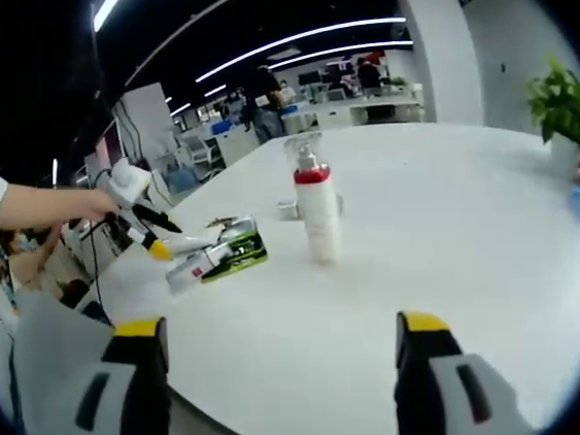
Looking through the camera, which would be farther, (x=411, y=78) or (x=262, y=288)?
(x=411, y=78)

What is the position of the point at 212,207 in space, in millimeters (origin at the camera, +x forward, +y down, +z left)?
(568, -28, 212)

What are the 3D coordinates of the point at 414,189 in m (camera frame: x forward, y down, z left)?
(0.380, -0.057, -0.250)

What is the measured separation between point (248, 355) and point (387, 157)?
0.57m

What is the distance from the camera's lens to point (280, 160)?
0.78 m

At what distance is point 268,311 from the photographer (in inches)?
9.52

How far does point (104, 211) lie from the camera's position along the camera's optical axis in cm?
28.1

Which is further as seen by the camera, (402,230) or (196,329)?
(402,230)

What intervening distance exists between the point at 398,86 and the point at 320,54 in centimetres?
241.2

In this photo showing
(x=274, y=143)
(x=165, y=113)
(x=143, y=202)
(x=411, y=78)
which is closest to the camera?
(x=143, y=202)

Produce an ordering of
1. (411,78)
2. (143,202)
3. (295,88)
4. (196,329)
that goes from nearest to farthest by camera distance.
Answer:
(196,329)
(143,202)
(411,78)
(295,88)

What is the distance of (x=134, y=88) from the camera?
10.302 feet

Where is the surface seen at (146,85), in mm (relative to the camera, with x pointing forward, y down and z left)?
(3355, -3001, 3156)

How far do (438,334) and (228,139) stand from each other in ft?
10.27

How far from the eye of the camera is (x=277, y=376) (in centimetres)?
16.7

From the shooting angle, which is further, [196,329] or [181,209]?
[181,209]

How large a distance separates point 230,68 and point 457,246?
600.2 cm

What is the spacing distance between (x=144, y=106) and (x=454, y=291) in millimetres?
5112

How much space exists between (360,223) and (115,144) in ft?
2.44

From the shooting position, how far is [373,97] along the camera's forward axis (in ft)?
8.71

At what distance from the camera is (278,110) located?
2.29 m

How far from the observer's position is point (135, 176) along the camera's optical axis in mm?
302

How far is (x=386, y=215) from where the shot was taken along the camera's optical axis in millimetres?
337
